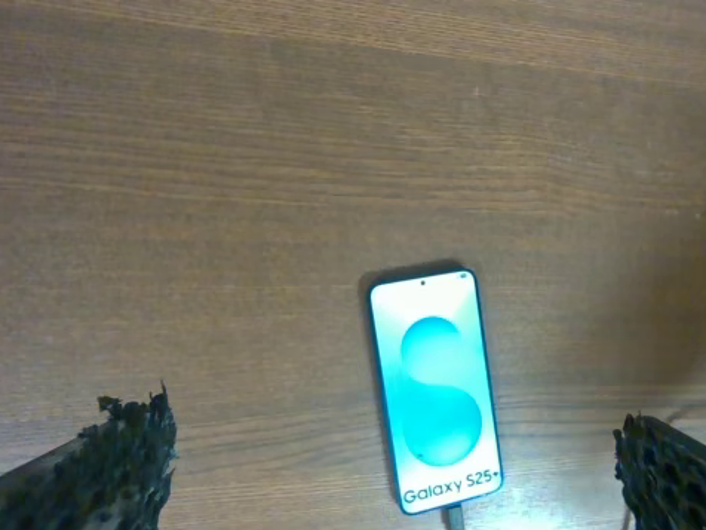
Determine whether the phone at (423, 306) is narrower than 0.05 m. no
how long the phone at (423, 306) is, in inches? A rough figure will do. Best guess, 6 in.
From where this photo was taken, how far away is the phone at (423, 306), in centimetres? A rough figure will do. 32 cm, roughly.
